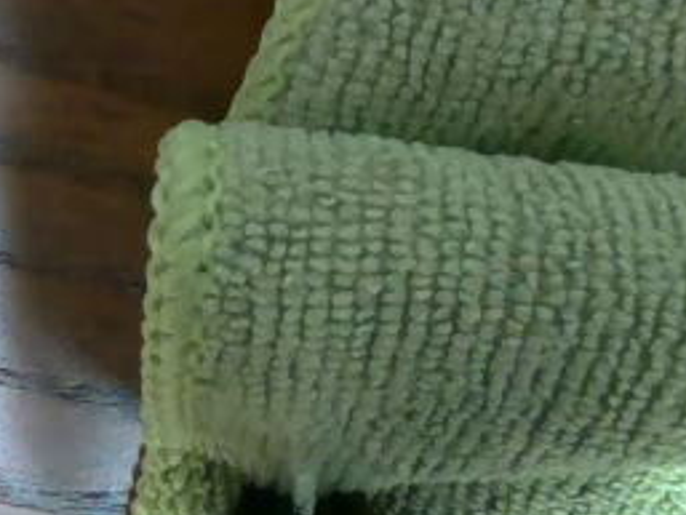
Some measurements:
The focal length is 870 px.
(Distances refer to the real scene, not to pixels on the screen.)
the spot at pixel (439, 353) / the spot at pixel (33, 124) distance: 4.1 centimetres
the spot at pixel (487, 246) → the spot at pixel (164, 444) length: 3.3 centimetres
depth of the spot at pixel (401, 457): 7.7 centimetres
3D distance between the spot at pixel (401, 457) and the spot at pixel (679, 174): 3.7 centimetres
